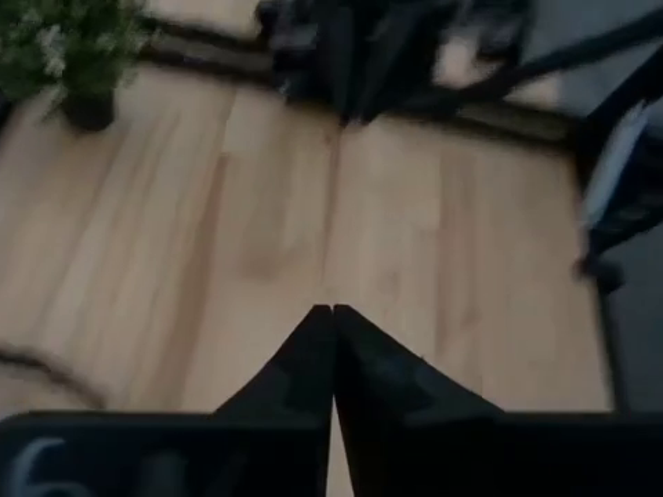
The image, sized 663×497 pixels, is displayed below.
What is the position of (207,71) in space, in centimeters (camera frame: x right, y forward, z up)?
(-16.7, 59.1, 23.9)

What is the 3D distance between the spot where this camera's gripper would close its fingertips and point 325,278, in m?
0.384

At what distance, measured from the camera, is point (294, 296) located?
47.6cm

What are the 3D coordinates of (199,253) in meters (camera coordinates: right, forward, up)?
(-0.143, 0.473, -0.005)

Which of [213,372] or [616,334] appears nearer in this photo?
[213,372]

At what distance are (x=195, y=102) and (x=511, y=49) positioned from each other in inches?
15.68

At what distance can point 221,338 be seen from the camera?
43.8cm

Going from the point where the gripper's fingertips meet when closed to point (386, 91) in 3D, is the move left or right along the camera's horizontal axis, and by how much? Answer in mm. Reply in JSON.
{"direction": "right", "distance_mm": 33}

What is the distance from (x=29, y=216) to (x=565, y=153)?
699 millimetres

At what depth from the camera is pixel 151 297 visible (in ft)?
1.445

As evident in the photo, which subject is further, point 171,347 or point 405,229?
point 405,229

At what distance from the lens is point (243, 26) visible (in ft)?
2.049

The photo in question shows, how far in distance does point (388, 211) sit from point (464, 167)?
0.139m

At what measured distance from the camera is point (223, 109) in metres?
0.568

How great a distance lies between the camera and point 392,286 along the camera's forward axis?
1.666ft

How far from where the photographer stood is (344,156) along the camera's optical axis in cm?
57.6

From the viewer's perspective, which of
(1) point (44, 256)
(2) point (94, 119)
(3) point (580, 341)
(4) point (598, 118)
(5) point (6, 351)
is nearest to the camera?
(5) point (6, 351)

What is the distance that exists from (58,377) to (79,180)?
218 millimetres

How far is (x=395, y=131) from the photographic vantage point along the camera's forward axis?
0.615 metres

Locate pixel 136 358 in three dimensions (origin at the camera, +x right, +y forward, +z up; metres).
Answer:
(-0.187, 0.411, -0.105)

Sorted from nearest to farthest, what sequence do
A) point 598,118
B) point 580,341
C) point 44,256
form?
point 44,256 → point 580,341 → point 598,118

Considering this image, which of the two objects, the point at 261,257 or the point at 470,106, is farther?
the point at 470,106

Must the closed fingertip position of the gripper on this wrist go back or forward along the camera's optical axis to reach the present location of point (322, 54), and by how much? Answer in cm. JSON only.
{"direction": "forward", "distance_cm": 21.4}

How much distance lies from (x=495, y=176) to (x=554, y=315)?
19.7cm

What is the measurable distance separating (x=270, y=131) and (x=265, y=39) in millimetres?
227

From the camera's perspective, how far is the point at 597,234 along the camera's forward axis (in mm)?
613

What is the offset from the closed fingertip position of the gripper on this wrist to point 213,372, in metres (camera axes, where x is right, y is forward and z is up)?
(-0.116, 0.312, -0.099)
